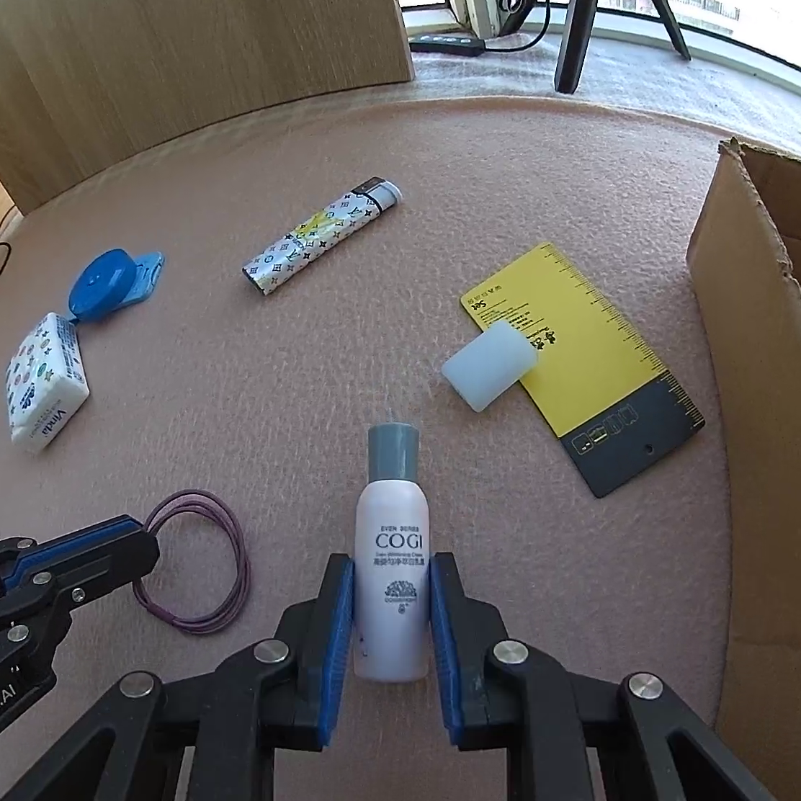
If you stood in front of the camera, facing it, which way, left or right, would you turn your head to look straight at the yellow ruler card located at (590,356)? Left
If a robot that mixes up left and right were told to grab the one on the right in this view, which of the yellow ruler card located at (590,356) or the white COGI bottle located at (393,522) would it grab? The white COGI bottle
